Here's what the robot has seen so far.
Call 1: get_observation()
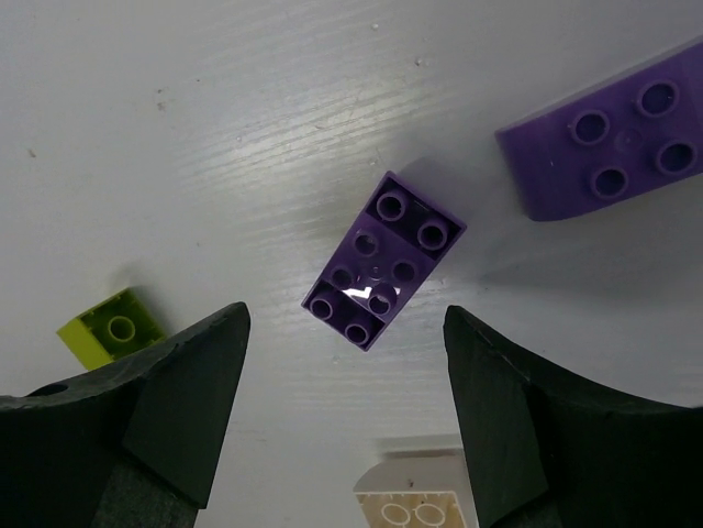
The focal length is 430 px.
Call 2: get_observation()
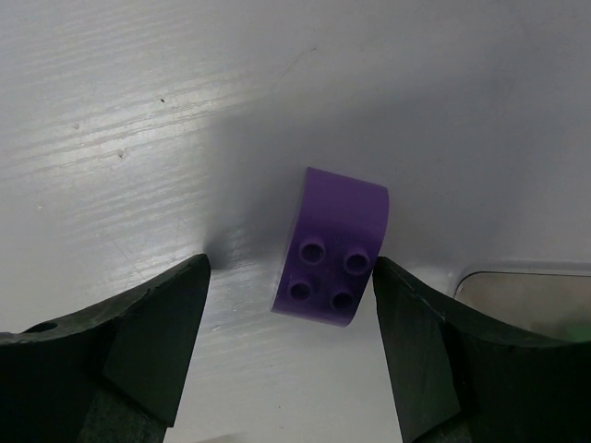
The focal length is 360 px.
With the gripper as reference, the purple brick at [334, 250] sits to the right.
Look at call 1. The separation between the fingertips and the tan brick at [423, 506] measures 9.9 cm.
